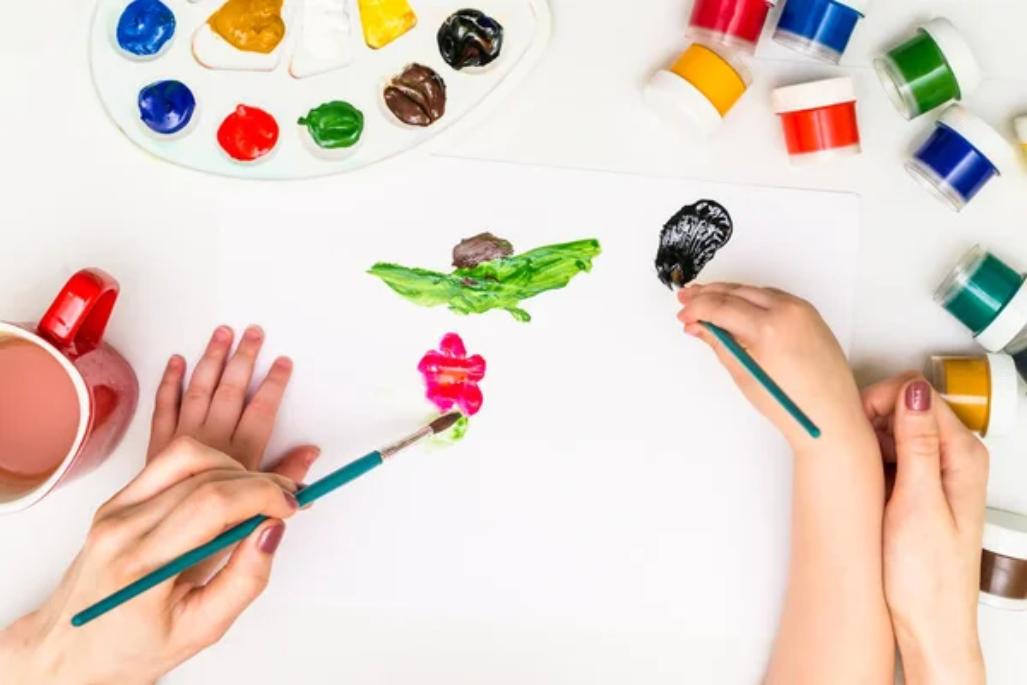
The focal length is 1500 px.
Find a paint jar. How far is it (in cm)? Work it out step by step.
Pixel: (961, 158)
Edges: (925, 187), (993, 129)
Size in pixels = sqrt((993 - 925)^2 + (187 - 129)^2) = 89 px
Actual size: about 3.7 cm
Distance = focal length * actual size / size in pixels = 1500 * 3.7 / 89 = 62.4 cm
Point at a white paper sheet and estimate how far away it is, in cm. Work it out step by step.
Pixel: (553, 447)
Edges: (168, 679), (846, 339)
Size in pixels = sqrt((846 - 168)^2 + (679 - 339)^2) = 758 px
Actual size: about 31.4 cm
Distance = focal length * actual size / size in pixels = 1500 * 31.4 / 758 = 62.1 cm
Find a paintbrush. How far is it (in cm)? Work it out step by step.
Pixel: (257, 521)
Edges: (72, 624), (459, 415)
Size in pixels = sqrt((459 - 72)^2 + (624 - 415)^2) = 440 px
Actual size: about 16.6 cm
Distance = focal length * actual size / size in pixels = 1500 * 16.6 / 440 = 56.6 cm
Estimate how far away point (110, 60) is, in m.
0.62
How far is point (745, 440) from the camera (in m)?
0.62
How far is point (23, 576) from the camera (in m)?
0.62
